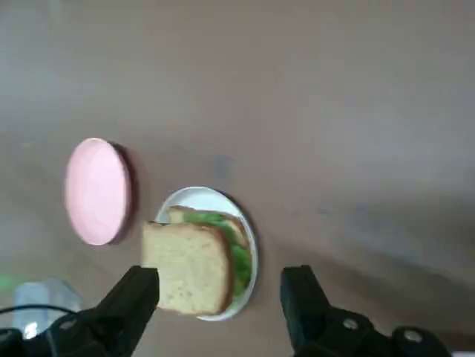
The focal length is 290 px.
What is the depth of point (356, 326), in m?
0.090
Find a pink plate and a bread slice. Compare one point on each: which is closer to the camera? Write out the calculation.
Pink plate: pixel (98, 185), depth ≈ 56.1 cm
Bread slice: pixel (190, 254), depth ≈ 34.3 cm
Comparison: 34.3 < 56.1
Closer: bread slice
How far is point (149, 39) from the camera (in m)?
0.477
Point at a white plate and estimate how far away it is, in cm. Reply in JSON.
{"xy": [206, 198], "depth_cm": 40.4}
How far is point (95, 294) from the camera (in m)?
0.583
